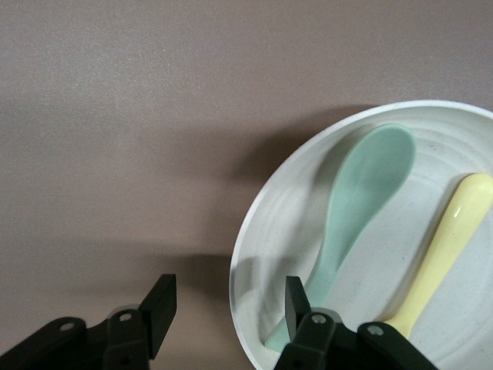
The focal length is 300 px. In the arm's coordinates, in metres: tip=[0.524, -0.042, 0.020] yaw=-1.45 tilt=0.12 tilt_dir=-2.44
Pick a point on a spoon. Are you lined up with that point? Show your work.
Spoon: at (375, 167)
Going straight down, the gripper lands at: (230, 299)
Gap right in the picture ~ 0.083 m
Gap up in the picture ~ 0.070 m
Picture right, in the arm's axes = (cos(yaw), sin(yaw)) = (cos(-1.45), sin(-1.45)) = (0.121, -0.993)
Picture up, in the arm's axes = (-sin(yaw), cos(yaw)) = (0.993, 0.121)
Move = gap right * picture right + gap up * picture up = 0.083 * (0.121, -0.993) + 0.070 * (0.993, 0.121) = (0.080, -0.074) m
Target = tip + move = (0.524, -0.042) + (0.080, -0.074) = (0.604, -0.116) m
Distance to move = sqrt(0.080**2 + (-0.074)**2) = 0.109 m
Lined up (within 0.02 m)? 0.109 >= 0.02, so no
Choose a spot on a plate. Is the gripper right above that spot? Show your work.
Plate: at (278, 244)
Going straight down, the gripper lands at: (230, 299)
Gap right in the picture ~ 0.031 m
Gap up in the picture ~ 0.023 m
Picture right, in the arm's axes = (cos(yaw), sin(yaw)) = (cos(-1.45), sin(-1.45)) = (0.121, -0.993)
Picture up, in the arm's axes = (-sin(yaw), cos(yaw)) = (0.993, 0.121)
Move = gap right * picture right + gap up * picture up = 0.031 * (0.121, -0.993) + 0.023 * (0.993, 0.121) = (0.027, -0.028) m
Target = tip + move = (0.524, -0.042) + (0.027, -0.028) = (0.551, -0.070) m
Distance to move = sqrt(0.027**2 + (-0.028)**2) = 0.039 m
Lined up (within 0.02 m)? 0.039 >= 0.02, so no
